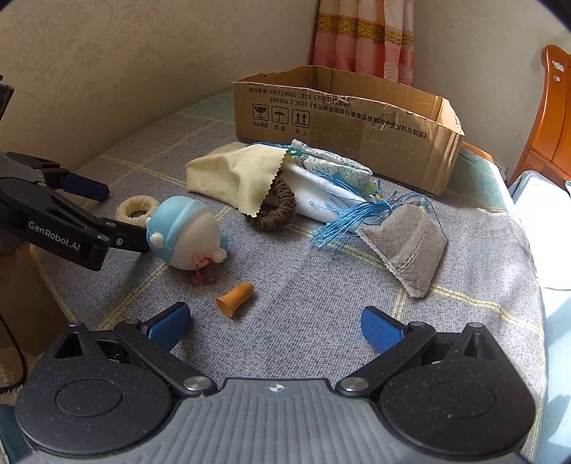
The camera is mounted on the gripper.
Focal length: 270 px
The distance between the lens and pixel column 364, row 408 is 52 millimeters.
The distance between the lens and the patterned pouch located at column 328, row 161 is 201 millimeters.
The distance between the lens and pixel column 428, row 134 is 200 millimeters.
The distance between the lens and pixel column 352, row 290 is 165 millimeters.
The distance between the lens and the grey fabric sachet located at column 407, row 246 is 163 millimeters.
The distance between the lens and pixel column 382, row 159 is 241 millimeters.
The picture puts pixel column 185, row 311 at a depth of 134 millimeters.
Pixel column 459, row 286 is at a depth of 165 millimeters.
